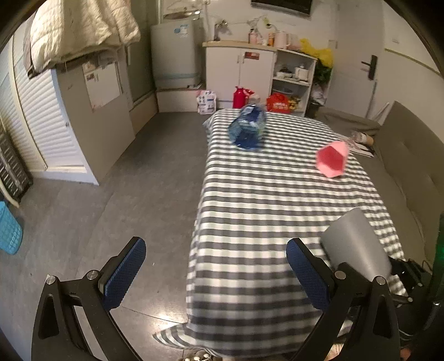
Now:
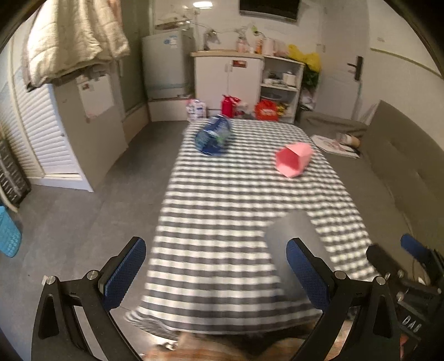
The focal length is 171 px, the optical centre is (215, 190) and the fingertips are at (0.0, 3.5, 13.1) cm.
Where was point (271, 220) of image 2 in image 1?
[322, 225]
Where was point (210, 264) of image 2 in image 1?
[269, 265]
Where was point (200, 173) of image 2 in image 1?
[240, 169]
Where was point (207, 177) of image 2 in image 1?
[249, 173]
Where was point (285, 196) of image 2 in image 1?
[330, 198]
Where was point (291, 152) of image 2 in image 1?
[334, 151]
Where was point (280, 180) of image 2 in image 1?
[322, 180]
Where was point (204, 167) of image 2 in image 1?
[243, 163]
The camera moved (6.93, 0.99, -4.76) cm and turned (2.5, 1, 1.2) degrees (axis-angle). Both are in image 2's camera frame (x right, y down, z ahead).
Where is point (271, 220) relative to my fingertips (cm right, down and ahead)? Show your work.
In image 1: (322, 225)
Lens distortion: too large to triangulate
Estimated depth ≈ 27.1 cm
Right of the camera ≈ 9.3 cm
Down from the camera ≈ 5.0 cm
Offset = (right, down, depth) - fingertips = (9.3, 5.0, 27.1) - (0.0, 3.5, 13.1) = (9.3, 1.5, 14.0) cm
If I closed now, would that point be between the fingertips? no
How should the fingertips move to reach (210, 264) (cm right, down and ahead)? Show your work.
In image 1: (269, 265)
Lens distortion: too large to triangulate
Estimated depth ≈ 21.8 cm
Right of the camera ≈ -0.7 cm
Down from the camera ≈ 10.1 cm
Offset = (right, down, depth) - fingertips = (-0.7, 10.1, 21.8) - (0.0, 3.5, 13.1) = (-0.7, 6.6, 8.7) cm
If I closed now, would that point be between the fingertips? no
